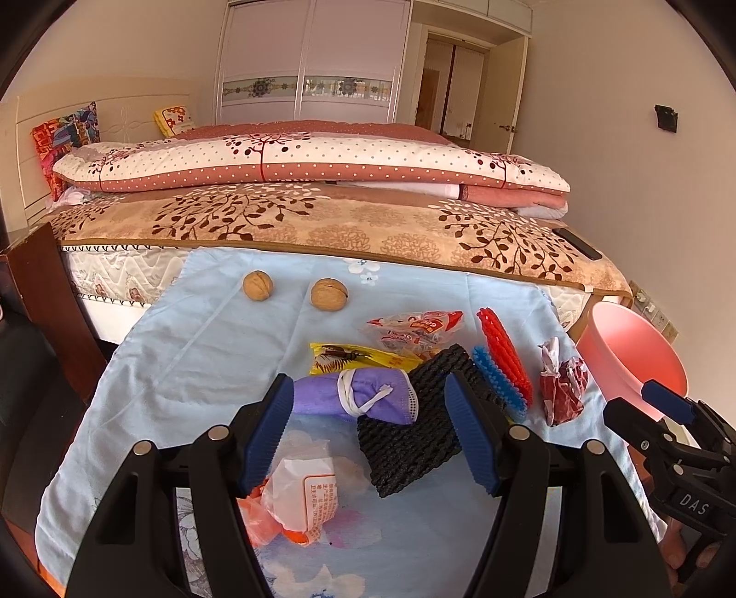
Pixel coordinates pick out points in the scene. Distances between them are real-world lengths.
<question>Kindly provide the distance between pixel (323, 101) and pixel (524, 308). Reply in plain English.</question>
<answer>My estimate is 259.2 cm.</answer>
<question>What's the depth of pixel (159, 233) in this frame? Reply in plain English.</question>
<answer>It's about 43.3 cm away.</answer>
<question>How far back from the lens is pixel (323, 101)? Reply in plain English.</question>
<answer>Looks like 207.2 cm.</answer>
